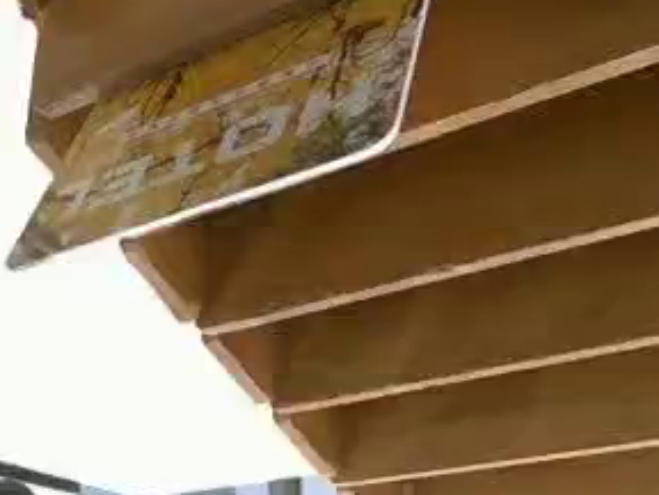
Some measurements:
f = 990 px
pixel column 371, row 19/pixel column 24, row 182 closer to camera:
Pixel column 371, row 19
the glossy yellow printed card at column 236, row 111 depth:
0.118 m
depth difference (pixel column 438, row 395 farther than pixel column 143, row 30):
0.061 m
